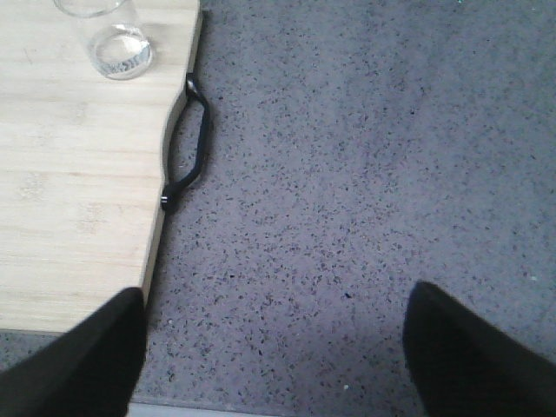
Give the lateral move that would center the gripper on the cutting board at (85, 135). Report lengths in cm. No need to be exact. Left 13cm
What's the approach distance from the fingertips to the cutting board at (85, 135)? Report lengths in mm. 196mm
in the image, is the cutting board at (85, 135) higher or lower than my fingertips Higher
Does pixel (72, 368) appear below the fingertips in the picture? Yes
